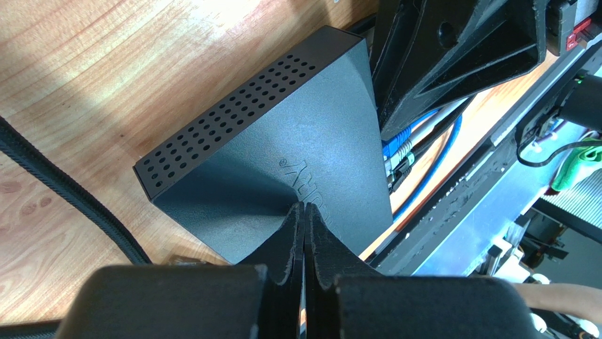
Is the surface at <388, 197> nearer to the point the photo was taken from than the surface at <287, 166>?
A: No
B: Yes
A

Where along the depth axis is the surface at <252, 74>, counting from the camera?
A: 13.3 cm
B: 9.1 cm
A

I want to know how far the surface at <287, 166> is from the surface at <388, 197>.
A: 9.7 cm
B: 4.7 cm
A

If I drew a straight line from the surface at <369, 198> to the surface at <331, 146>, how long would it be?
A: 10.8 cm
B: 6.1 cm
B

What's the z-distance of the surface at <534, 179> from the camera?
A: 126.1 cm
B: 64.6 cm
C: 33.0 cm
B

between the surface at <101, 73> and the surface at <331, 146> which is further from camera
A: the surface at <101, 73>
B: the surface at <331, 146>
B

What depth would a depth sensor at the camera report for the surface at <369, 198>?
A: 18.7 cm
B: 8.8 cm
A

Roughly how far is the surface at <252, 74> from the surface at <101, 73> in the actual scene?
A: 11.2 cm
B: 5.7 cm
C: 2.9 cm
B

